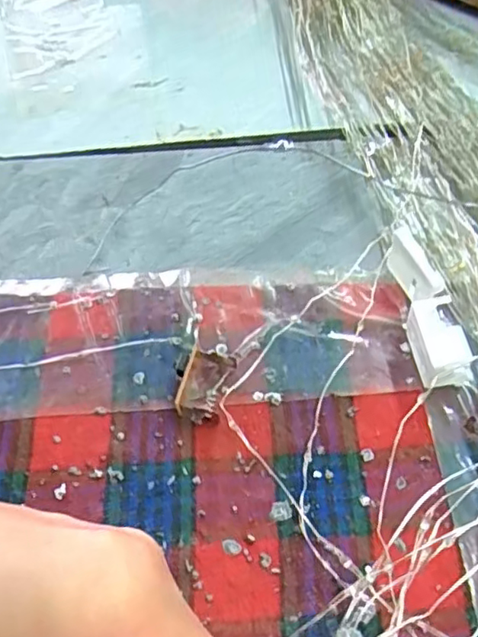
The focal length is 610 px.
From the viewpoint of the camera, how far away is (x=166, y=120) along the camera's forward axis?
10.48 inches

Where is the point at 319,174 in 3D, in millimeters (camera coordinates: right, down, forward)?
(32, -57, 249)

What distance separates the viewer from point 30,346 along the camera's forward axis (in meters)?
0.204

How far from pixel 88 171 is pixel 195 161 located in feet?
0.142

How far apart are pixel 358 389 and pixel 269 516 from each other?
50 mm

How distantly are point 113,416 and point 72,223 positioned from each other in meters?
0.085

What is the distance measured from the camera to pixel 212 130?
26.1 centimetres

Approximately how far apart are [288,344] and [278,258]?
0.131ft

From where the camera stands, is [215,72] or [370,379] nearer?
[370,379]

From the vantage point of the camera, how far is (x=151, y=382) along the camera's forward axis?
0.196 metres

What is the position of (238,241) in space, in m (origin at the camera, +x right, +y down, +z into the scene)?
(0.000, -0.028, 0.231)

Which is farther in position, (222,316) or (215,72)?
(215,72)

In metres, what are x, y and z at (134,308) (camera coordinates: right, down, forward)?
(-0.036, -0.003, 0.210)

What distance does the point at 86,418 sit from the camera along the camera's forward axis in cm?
19.0

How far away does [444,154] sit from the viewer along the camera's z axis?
24.1 cm

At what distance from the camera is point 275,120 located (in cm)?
26.4

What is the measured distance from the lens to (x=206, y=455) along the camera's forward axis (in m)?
0.182

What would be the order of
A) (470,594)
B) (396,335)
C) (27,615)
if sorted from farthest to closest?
(396,335) > (470,594) > (27,615)

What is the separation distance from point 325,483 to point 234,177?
130mm

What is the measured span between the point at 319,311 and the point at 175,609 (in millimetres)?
117

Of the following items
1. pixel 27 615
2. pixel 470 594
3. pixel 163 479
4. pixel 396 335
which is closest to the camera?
pixel 27 615

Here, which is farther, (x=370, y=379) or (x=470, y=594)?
(x=370, y=379)

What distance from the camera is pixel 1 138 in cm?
26.4
